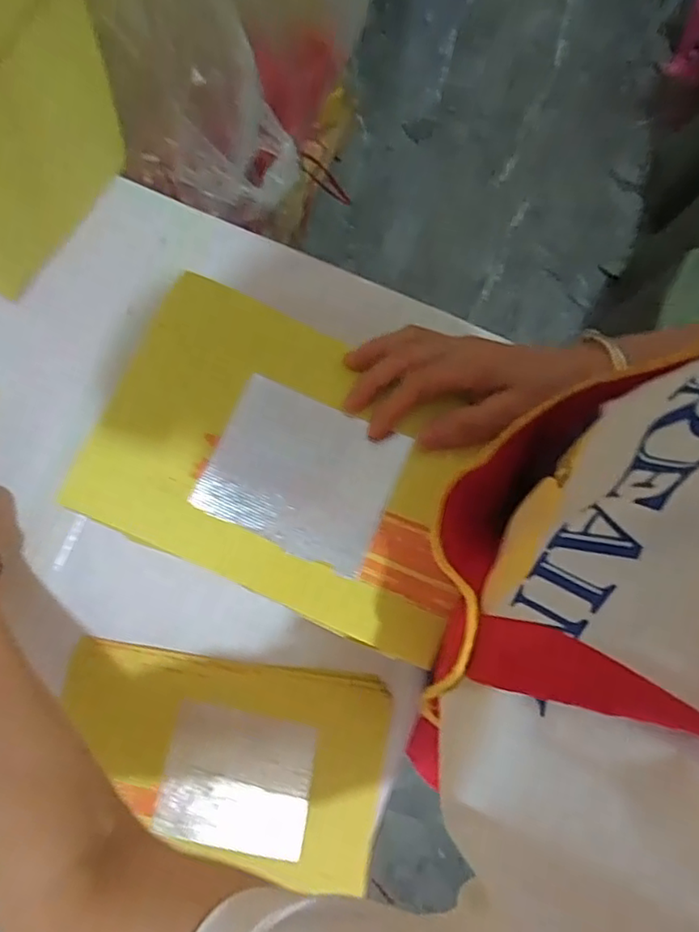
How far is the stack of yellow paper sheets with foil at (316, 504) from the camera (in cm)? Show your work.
Endpoints: (93, 427), (457, 601)
True span ≈ 23.5 cm
Span in pixels = √((457 - 93)² + (601 - 427)²) = 403 px
Focal length ≈ 600 px
Depth = focal length · true span / span in pixels = 600 · 23.5 / 403 = 35.0 cm
